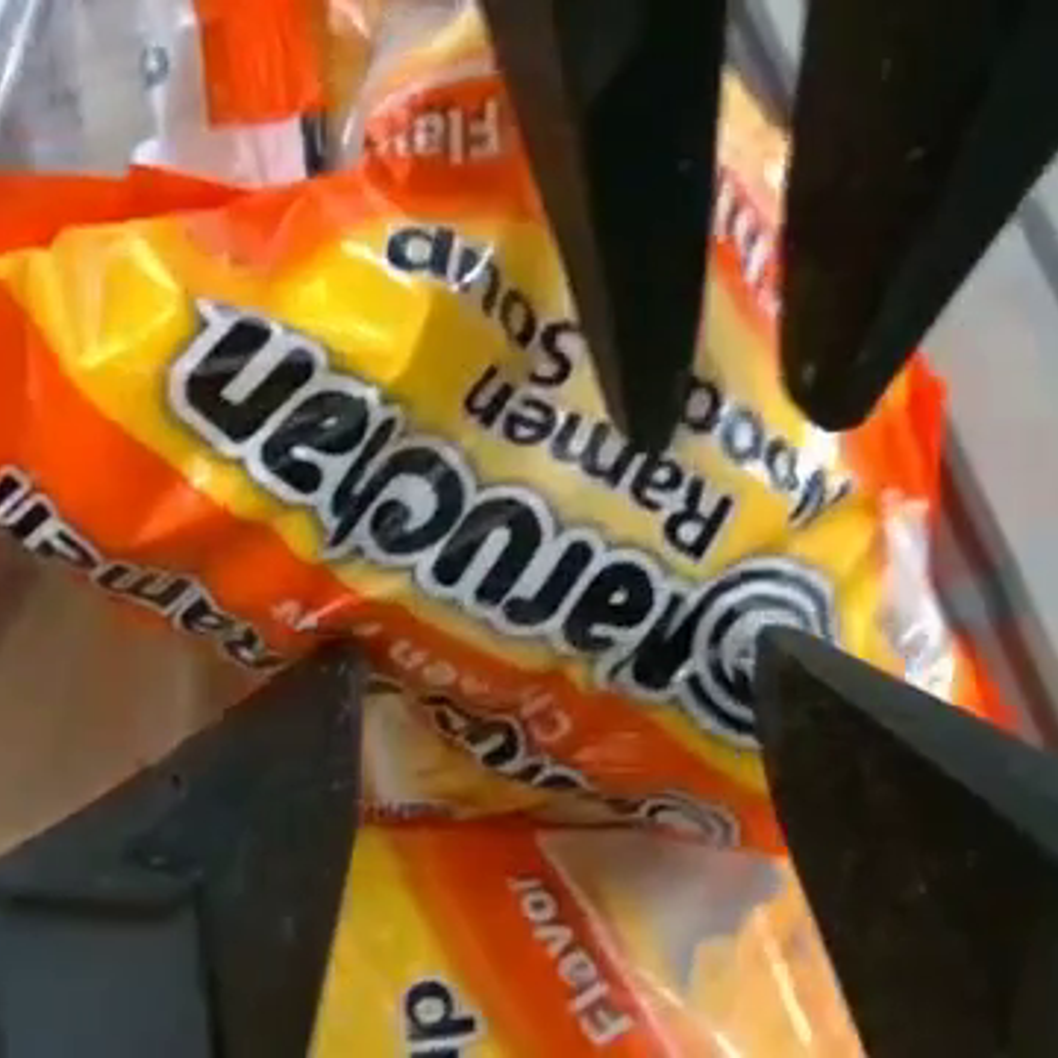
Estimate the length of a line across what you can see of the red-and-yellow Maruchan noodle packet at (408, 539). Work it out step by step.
True size ≈ 8.4 cm
Opposite edges: (400, 168), (415, 814)
Apparent size = √((415 - 400)² + (814 - 168)²) = 646 px
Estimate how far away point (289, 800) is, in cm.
7.7
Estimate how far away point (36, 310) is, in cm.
9.6
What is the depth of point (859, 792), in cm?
8.0
